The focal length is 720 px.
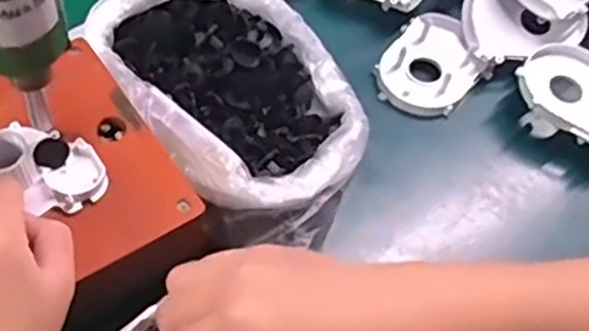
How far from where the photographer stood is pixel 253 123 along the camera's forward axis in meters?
0.49

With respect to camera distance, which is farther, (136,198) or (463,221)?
(463,221)

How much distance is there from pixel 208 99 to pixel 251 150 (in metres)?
0.05

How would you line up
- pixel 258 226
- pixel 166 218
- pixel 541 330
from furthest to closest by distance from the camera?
pixel 258 226, pixel 166 218, pixel 541 330

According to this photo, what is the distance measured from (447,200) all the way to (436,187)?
0.01 meters

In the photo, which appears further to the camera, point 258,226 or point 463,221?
point 463,221

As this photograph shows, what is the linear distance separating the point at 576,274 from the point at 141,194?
22.0 cm

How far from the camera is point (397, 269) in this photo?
336 mm

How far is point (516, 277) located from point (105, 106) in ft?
0.79

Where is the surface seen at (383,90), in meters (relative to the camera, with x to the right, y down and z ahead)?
(0.061, -0.053, 0.534)

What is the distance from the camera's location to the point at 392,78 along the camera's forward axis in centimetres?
53.3

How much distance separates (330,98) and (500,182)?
0.13 meters

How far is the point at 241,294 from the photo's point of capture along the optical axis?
30.1 cm

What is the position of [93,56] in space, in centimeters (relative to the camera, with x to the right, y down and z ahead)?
(-12.6, -6.8, 43.6)

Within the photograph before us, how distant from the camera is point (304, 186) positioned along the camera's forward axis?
17.35 inches

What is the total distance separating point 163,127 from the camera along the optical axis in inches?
17.14

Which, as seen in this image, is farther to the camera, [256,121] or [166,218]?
[256,121]

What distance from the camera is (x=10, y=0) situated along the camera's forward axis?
272 millimetres

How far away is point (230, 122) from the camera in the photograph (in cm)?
48.9

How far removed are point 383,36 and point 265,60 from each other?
106 millimetres

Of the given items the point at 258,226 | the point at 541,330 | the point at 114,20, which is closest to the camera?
the point at 541,330

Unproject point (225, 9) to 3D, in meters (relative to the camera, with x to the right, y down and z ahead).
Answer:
(-0.051, -0.113, 0.520)

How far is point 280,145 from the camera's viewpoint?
1.596 ft
